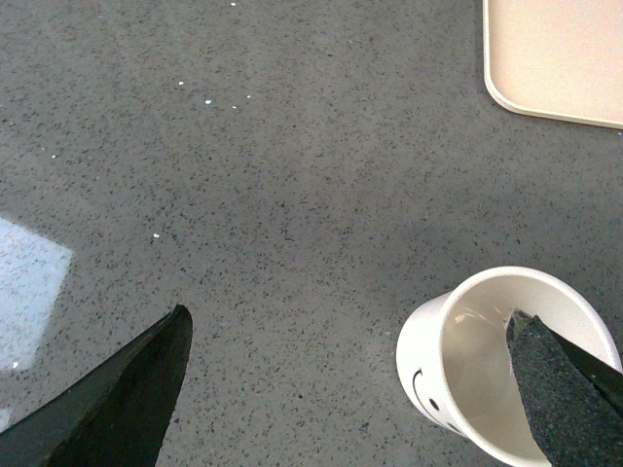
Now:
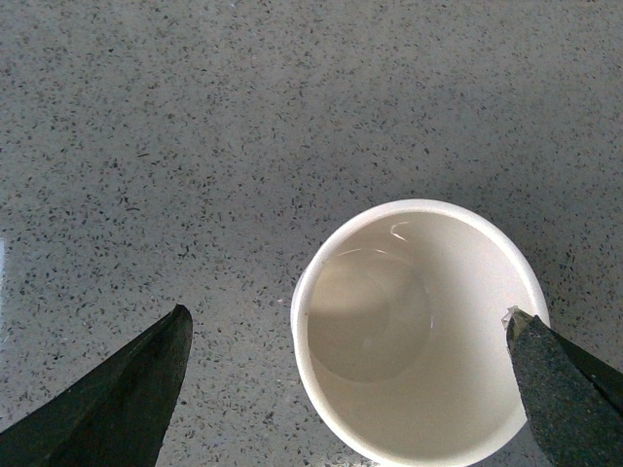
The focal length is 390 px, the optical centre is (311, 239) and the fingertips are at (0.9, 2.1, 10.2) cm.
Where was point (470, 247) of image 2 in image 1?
[549, 310]
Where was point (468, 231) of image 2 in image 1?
[552, 293]
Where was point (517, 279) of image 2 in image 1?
[593, 335]
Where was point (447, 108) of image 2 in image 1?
[538, 211]
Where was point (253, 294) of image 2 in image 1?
[368, 323]
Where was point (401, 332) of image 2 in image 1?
[484, 381]
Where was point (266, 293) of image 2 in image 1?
[377, 324]
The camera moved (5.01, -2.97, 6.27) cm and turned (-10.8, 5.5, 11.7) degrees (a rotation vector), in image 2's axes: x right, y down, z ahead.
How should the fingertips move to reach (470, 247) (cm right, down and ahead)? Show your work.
Match in image 1: (549, 310)
Lens distortion: small
Without the rotation = (549, 310) rotated by (10.8, -5.5, -11.7) degrees = (501, 191)
Disparity in y = 191 - 247 = -56 px
Pixels from centre = 191 - 239 = -48 px
Depth = (focal length * move down - pixels from centre * move ahead) / disparity = (390 * (-2.97) - (-48) * 6.27) / (-56) = (-1158.3 - (-300.96)) / (-56) = -857.34 / (-56) = 15.3 cm
Right of the camera = (x - centre x) * depth / focal length = (470 - 311) * 15.3 / 390 = 6.2 cm
Down from the camera = (y - centre y) * depth / focal length = (247 - 239) * 15.3 / 390 = 0.3 cm
From the fingertips = (right, down, depth) - fingertips = (6.2, 0.3, 15.3) - (0.9, 2.1, 10.2) = (5.3, -1.8, 5.1) cm
Between the fingers? no
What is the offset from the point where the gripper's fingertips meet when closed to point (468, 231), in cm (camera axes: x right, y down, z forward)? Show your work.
Match in image 1: (552, 293)
Lens distortion: small
Without the rotation = (552, 293) rotated by (10.8, -5.5, -11.7) degrees = (502, 175)
Disparity in y = 175 - 231 = -56 px
Pixels from centre = 175 - 239 = -64 px
Depth = (focal length * move down - pixels from centre * move ahead) / disparity = (390 * (-2.97) - (-64) * 6.27) / (-56) = (-1158.3 - (-401.28)) / (-56) = -757.02 / (-56) = 13.5 cm
Right of the camera = (x - centre x) * depth / focal length = (468 - 311) * 13.5 / 390 = 5.4 cm
Down from the camera = (y - centre y) * depth / focal length = (231 - 239) * 13.5 / 390 = -0.3 cm
From the fingertips = (right, down, depth) - fingertips = (5.4, -0.3, 13.5) - (0.9, 2.1, 10.2) = (4.5, -2.4, 3.3) cm
Between the fingers? no
